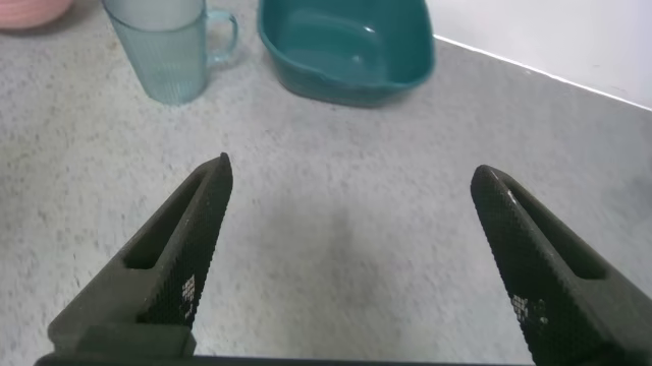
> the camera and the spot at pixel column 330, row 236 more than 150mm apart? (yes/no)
yes
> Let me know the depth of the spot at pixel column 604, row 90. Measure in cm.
58.1cm
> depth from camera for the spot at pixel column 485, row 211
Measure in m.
0.114m
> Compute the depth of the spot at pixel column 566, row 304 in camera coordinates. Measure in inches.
2.9in
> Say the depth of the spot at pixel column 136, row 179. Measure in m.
0.328m
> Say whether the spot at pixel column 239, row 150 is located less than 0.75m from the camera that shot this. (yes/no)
yes
